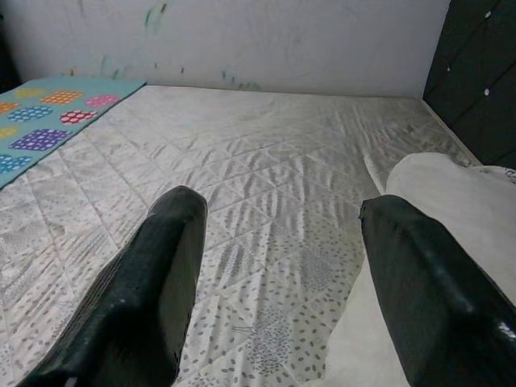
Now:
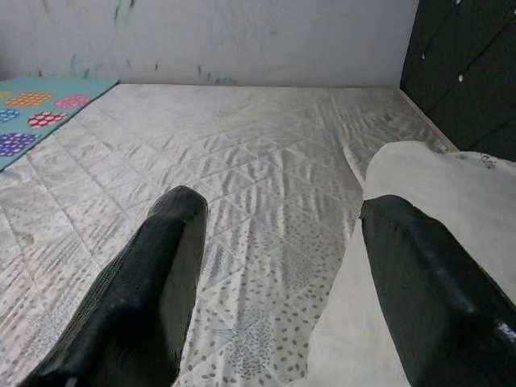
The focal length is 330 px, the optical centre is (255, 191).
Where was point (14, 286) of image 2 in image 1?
[47, 273]
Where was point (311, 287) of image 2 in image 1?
[329, 291]
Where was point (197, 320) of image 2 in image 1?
[217, 316]
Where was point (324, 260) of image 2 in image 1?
[342, 266]
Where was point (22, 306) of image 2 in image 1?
[53, 292]
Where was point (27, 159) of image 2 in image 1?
[58, 154]
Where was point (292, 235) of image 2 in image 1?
[311, 240]
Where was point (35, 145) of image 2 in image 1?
[66, 141]
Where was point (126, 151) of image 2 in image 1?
[152, 150]
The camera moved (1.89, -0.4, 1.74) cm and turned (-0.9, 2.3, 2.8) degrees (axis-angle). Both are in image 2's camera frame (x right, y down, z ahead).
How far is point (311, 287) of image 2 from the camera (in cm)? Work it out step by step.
Same point in image 1: (329, 291)
Lens distortion: small
Corrected for the turn = (329, 291) rotated by (0.9, -2.3, -2.8) degrees = (319, 281)
Parallax in x = 319 − 311 = 8 px, too small to triangulate
Depth by eye ≈ 56.6 cm
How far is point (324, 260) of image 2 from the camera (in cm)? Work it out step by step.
Same point in image 1: (342, 266)
Lens distortion: small
Corrected for the turn = (342, 266) rotated by (0.9, -2.3, -2.8) degrees = (331, 256)
Parallax in x = 331 − 324 = 7 px, too small to triangulate
Depth by eye ≈ 61.6 cm
